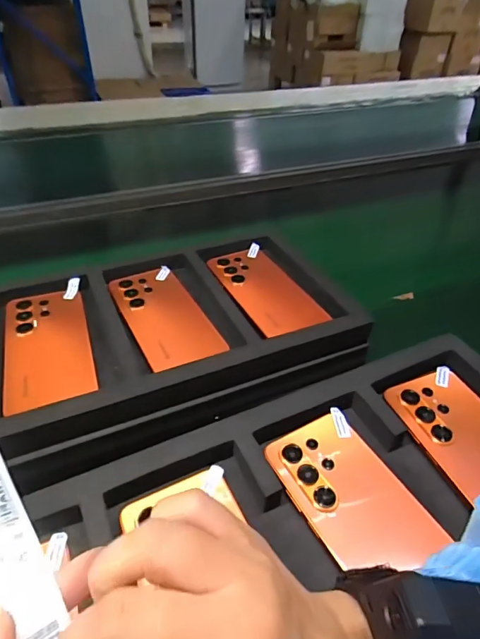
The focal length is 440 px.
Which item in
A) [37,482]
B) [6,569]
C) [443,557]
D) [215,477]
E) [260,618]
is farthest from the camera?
[37,482]

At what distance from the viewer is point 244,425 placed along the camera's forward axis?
1.117 feet

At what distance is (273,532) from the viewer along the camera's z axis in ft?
1.000

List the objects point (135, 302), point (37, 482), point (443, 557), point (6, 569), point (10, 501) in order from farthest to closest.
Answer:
1. point (135, 302)
2. point (37, 482)
3. point (443, 557)
4. point (10, 501)
5. point (6, 569)

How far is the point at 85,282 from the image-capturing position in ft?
1.624

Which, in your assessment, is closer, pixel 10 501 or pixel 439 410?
pixel 10 501

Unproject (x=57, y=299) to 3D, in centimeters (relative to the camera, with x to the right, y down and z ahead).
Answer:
(-20.0, -2.2, 47.9)

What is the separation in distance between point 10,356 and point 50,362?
0.039 metres

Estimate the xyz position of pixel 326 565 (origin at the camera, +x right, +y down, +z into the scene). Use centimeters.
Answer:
(5.7, 16.2, 28.7)

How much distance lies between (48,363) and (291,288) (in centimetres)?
27.1

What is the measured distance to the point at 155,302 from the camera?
480 millimetres

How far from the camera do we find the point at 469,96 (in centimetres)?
155.0

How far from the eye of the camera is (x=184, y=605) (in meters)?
0.133

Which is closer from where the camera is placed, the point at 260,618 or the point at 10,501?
the point at 260,618

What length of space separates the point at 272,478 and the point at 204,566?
0.179 metres

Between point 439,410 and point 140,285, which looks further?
point 140,285

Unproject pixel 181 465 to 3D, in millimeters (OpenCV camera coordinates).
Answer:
(-44, 110, 328)

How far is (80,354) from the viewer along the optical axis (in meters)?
0.417

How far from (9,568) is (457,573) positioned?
190 millimetres

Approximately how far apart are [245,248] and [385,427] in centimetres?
29.9

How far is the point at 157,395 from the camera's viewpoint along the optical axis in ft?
1.238

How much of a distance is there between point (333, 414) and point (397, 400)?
0.061 m

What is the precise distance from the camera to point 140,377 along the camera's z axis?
38.1 cm
